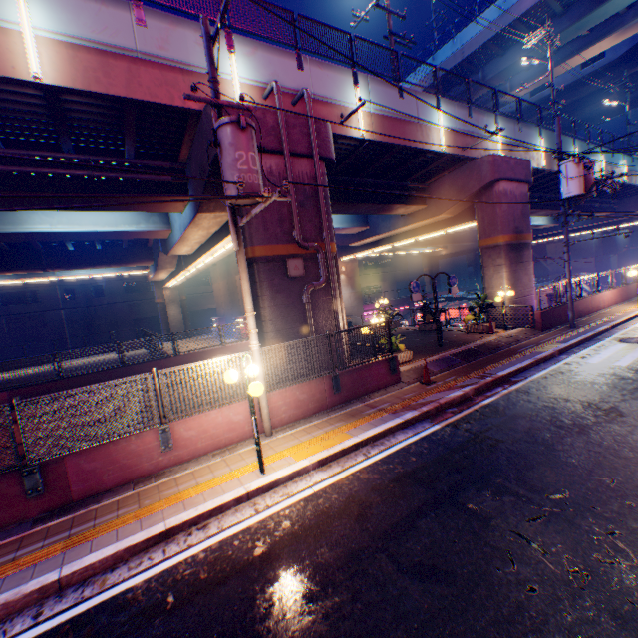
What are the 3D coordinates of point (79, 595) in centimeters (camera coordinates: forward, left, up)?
(437, 328, -379)

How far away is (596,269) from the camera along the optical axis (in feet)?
156

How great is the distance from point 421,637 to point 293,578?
65.1 inches

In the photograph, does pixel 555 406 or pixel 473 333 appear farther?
pixel 473 333

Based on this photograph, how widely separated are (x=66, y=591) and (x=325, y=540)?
3.67 metres

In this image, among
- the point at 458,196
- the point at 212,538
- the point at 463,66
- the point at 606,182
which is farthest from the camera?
the point at 463,66

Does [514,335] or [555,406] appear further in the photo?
[514,335]

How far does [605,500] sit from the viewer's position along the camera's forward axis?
478cm

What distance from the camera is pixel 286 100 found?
11.1 meters

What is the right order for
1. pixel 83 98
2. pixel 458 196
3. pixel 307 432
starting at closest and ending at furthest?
pixel 307 432, pixel 83 98, pixel 458 196

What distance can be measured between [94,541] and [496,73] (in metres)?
45.4

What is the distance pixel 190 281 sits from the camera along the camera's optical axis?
48.8 meters

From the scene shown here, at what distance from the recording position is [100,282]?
43000 millimetres

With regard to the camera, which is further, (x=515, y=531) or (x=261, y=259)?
(x=261, y=259)

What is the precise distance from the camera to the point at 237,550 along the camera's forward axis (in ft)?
15.7

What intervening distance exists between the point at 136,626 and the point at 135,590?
1.94 feet

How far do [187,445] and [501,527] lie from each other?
628cm

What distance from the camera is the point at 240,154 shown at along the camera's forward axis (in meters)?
6.51

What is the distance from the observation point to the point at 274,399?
27.8 ft

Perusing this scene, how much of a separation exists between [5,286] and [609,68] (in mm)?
73540

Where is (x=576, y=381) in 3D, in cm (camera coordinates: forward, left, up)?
(952, -769, -186)

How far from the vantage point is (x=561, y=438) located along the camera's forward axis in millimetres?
6613

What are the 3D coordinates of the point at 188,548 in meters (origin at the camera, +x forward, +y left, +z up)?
(4.96, 2.02, -3.58)
